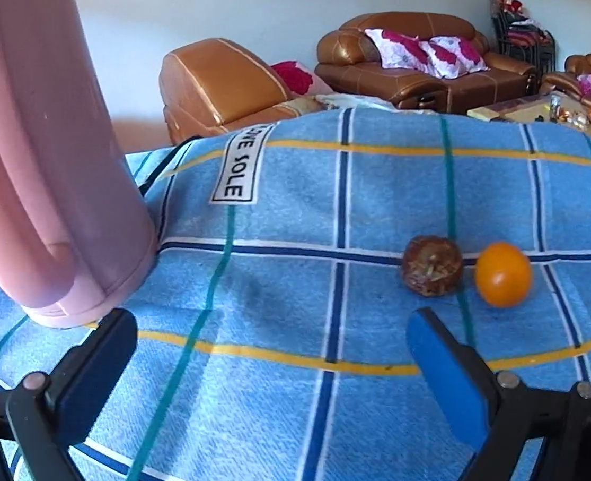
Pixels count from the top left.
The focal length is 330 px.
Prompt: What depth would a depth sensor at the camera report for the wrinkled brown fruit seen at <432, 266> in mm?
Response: 178

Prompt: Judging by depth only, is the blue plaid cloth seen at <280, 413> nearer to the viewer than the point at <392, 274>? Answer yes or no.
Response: yes

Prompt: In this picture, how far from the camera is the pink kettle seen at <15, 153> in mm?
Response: 107

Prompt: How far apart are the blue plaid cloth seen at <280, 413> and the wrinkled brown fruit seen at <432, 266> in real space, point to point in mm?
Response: 115

